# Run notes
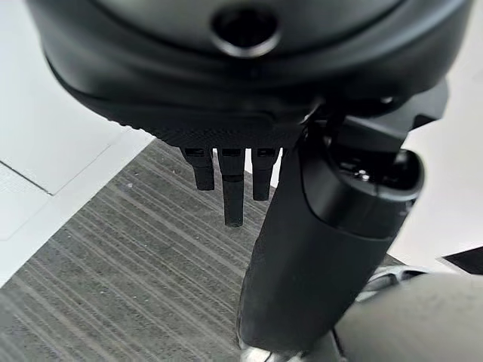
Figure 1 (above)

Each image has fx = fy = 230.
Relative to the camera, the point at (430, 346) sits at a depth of 0.071 m.
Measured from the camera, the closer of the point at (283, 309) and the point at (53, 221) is the point at (283, 309).
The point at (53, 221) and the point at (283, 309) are 0.665 m apart.
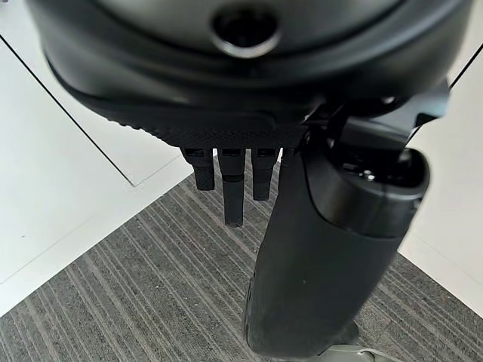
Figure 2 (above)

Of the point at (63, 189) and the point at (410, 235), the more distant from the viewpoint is the point at (410, 235).
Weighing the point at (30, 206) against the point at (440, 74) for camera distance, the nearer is the point at (440, 74).
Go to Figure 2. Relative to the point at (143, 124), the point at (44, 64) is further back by 0.238 m.
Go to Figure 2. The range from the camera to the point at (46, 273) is 0.524 m.
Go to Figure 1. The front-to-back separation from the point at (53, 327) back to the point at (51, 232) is 0.083 m.
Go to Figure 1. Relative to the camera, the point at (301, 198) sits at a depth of 0.065 m.
